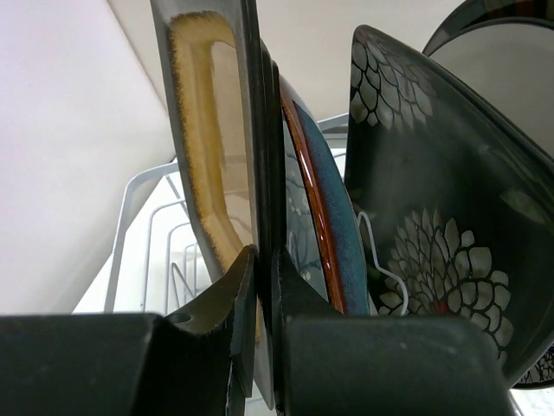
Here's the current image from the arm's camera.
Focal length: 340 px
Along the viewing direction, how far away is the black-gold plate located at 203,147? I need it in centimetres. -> 25.3 cm
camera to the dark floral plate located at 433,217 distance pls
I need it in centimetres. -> 19.8 cm
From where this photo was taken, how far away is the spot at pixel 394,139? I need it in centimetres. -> 22.2 cm
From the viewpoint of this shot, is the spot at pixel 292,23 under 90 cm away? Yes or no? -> Yes
